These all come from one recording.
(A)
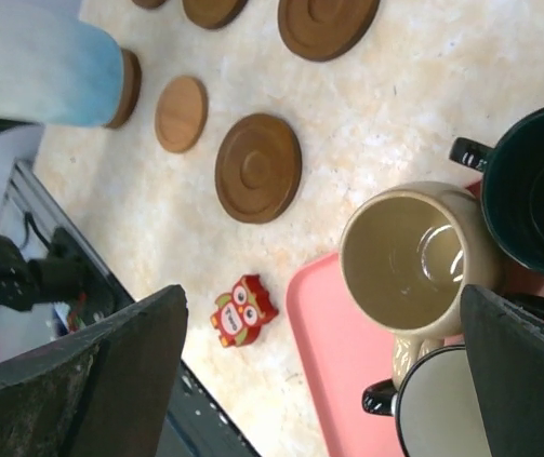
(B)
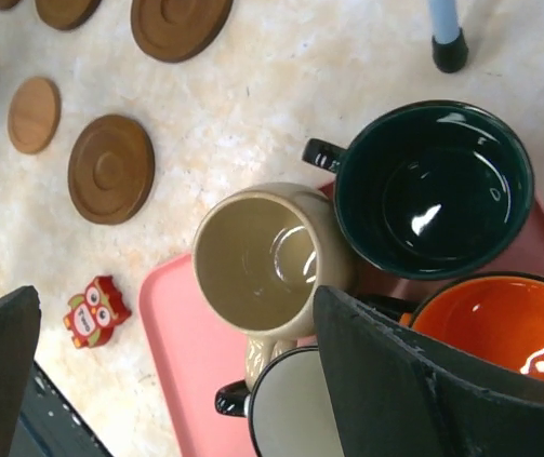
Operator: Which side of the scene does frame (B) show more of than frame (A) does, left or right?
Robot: right
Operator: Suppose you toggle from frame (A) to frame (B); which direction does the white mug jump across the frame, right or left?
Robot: left
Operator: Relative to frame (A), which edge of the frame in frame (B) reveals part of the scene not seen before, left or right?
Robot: right
